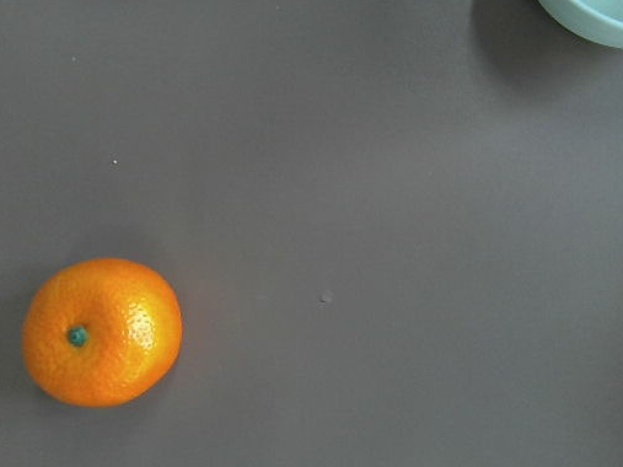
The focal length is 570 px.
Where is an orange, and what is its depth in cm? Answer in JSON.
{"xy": [102, 333], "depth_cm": 25.6}
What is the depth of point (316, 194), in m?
0.32
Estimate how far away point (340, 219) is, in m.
0.31
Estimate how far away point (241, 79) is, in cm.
32.8
